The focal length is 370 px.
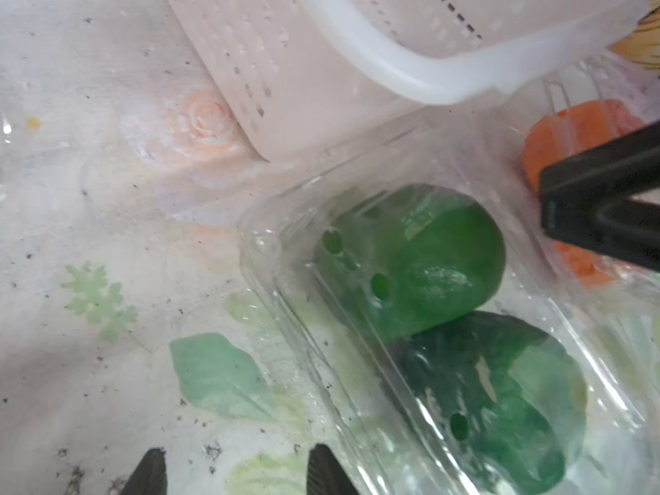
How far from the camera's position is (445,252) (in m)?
0.159

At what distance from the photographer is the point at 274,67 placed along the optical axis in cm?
15.1

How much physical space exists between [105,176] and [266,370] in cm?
10.8

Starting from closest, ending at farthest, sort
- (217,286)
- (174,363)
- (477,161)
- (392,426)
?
1. (174,363)
2. (217,286)
3. (392,426)
4. (477,161)

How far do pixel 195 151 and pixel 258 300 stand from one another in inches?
3.02

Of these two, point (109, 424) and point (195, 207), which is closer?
point (109, 424)

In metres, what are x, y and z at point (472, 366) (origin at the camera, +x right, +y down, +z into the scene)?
(0.053, 0.044, 0.161)

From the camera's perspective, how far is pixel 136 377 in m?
0.130

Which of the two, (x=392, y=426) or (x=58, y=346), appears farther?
(x=392, y=426)

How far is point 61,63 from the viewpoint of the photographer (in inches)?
6.06

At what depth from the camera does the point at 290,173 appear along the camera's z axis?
205mm

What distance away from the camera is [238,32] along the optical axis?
0.523 ft

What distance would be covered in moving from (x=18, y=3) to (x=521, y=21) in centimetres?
31.3

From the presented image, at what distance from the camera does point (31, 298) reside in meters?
0.118

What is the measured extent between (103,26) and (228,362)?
0.170 m

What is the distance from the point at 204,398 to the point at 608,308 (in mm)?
303

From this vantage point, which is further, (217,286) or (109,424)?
(217,286)

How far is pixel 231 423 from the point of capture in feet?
0.474

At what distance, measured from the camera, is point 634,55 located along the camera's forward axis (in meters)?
0.597

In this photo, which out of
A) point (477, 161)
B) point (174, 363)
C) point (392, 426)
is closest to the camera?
point (174, 363)

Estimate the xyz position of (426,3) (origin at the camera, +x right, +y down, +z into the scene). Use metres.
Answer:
(0.072, -0.182, 0.330)

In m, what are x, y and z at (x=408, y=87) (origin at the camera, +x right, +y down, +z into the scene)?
(0.020, -0.041, 0.111)
